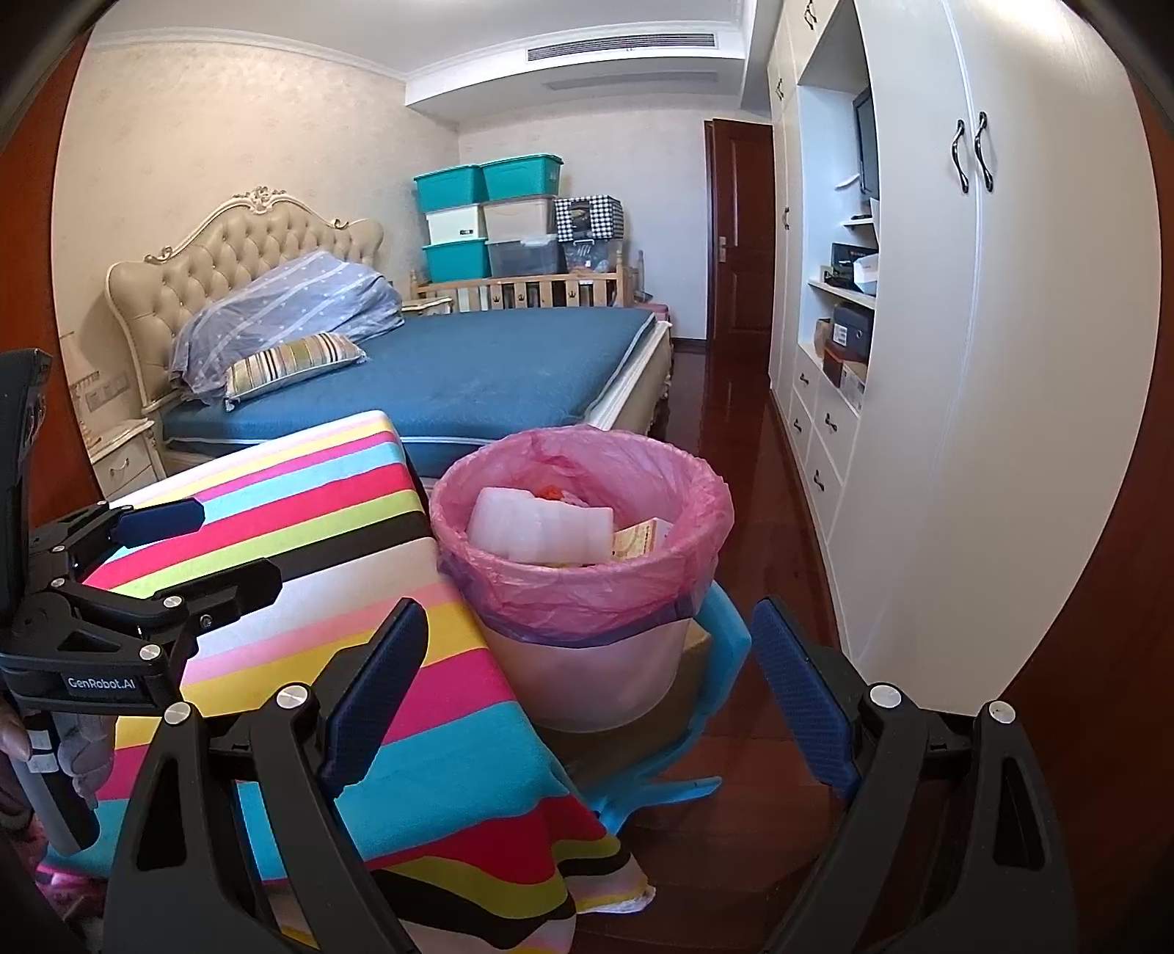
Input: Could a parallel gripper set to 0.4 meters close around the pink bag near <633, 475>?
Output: yes
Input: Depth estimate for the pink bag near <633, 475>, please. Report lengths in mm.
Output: The pink bag near <633, 475> sits about 457 millimeters away.
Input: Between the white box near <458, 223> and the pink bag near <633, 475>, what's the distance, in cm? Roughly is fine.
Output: Approximately 349 centimeters.
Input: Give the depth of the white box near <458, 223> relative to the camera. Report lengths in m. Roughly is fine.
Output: Depth: 3.05 meters.
